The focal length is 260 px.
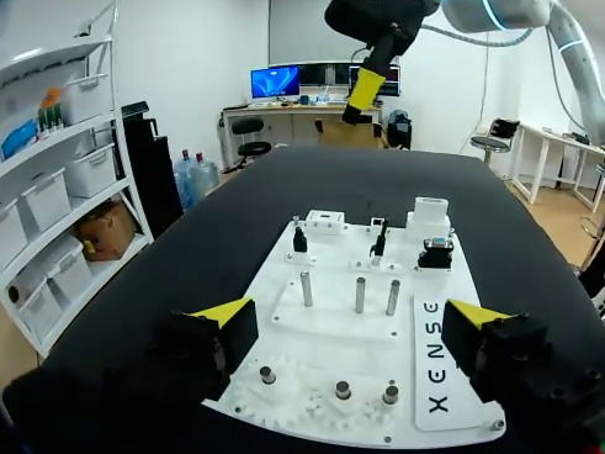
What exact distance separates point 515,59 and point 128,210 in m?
3.759

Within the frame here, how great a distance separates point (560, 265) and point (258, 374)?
0.403m

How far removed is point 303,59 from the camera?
9.138ft

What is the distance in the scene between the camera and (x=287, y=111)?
221.0cm

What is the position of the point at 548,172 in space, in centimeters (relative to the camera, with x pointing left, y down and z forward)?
(-291.4, -61.4, 200.5)

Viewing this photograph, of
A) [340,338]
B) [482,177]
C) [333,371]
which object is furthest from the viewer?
[482,177]

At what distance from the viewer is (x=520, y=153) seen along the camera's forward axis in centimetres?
196.5

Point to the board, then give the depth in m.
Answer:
(435,387), 0.153 m

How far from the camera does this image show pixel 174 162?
211.7 centimetres

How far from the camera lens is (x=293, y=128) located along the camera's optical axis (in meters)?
2.968

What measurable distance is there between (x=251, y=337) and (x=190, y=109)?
2.557m

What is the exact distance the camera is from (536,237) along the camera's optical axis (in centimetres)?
29.8

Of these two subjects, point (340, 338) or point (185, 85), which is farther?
point (185, 85)

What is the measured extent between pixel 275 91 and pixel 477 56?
2377 millimetres

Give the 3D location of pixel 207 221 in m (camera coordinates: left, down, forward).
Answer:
(0.170, -0.008, 0.442)

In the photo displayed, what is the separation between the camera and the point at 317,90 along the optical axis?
2.905 m

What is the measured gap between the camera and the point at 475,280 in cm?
25.2

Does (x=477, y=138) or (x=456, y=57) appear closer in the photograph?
(x=477, y=138)
